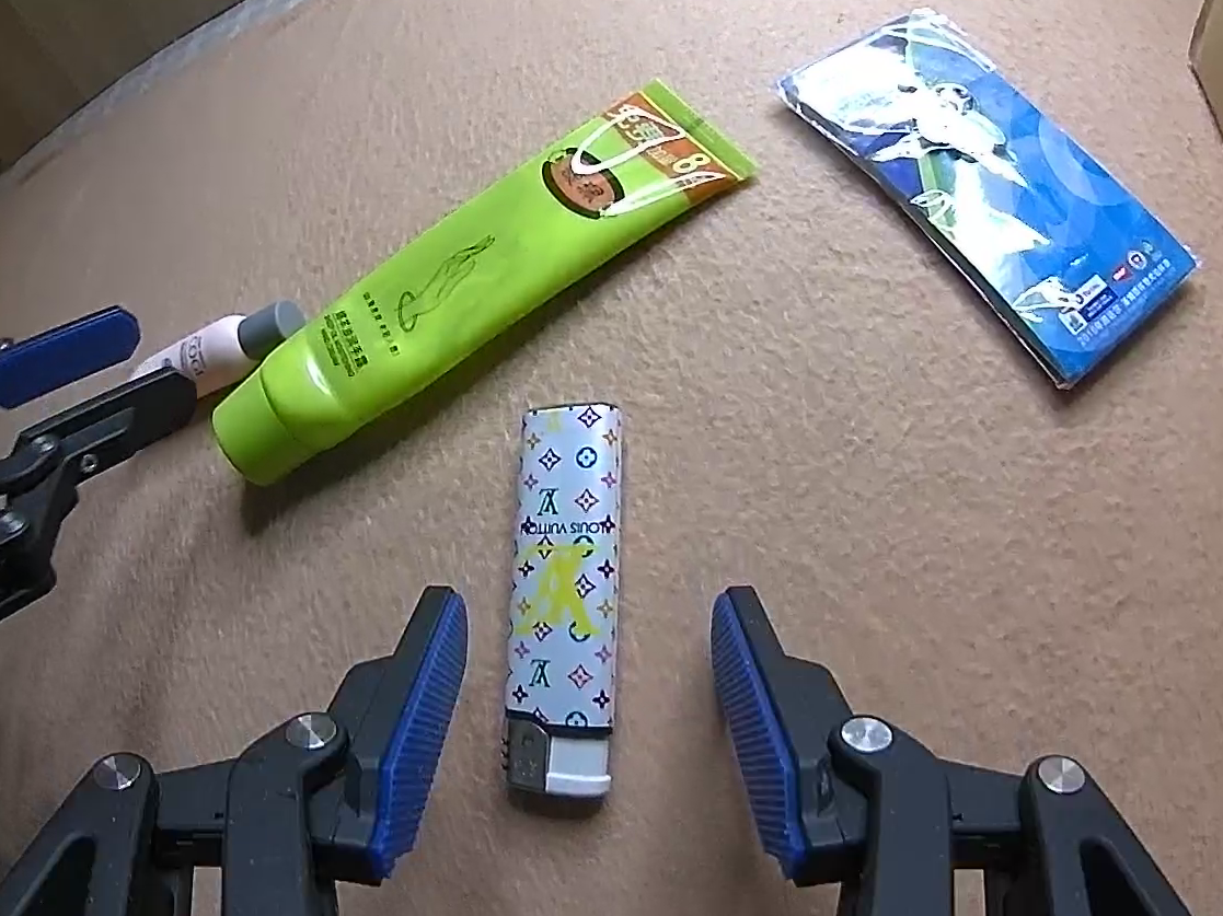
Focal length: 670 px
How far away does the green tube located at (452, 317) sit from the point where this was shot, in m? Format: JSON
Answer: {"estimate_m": 0.155}
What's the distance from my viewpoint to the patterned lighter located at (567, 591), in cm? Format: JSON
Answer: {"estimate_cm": 12.8}
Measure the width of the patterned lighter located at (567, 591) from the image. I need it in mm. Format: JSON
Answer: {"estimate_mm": 21}
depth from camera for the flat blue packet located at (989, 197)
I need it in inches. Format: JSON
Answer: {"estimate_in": 5.2}
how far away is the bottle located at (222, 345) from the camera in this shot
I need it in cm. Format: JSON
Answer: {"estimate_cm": 17.3}
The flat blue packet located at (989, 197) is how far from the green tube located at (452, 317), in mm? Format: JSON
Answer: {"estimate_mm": 132}
